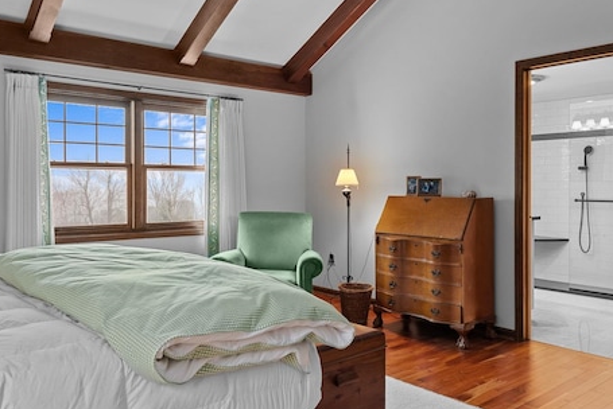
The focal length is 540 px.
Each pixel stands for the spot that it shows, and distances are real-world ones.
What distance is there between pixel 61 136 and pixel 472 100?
3.58m

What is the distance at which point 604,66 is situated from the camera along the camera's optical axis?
502 cm

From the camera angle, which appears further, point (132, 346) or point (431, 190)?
point (431, 190)

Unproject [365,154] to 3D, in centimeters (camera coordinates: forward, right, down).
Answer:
(553, 61, -52)

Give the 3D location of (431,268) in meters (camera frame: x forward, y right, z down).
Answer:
(4.22, 0.98, 0.50)

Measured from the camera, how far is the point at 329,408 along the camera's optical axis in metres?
2.09

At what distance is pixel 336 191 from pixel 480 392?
310cm

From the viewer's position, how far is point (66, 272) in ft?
7.14

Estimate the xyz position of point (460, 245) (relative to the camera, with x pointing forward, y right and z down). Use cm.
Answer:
(404, 115, 31)

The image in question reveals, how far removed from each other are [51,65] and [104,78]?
1.45 ft

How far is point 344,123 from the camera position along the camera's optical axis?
227 inches

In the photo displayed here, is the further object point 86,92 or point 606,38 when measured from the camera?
point 86,92

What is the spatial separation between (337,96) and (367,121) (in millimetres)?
554

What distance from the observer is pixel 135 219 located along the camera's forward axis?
519 centimetres

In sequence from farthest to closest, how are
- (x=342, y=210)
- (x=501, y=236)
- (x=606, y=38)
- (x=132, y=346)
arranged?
(x=342, y=210), (x=501, y=236), (x=606, y=38), (x=132, y=346)

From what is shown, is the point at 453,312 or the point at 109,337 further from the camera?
the point at 453,312

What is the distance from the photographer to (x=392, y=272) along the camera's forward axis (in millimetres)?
4535

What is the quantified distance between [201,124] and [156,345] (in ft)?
14.5

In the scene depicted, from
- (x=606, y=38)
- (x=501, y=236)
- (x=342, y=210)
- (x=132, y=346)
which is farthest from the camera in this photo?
(x=342, y=210)

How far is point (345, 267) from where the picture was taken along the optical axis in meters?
5.85

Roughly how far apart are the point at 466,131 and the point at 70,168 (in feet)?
11.4

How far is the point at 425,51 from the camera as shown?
4874mm

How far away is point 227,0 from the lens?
437 centimetres
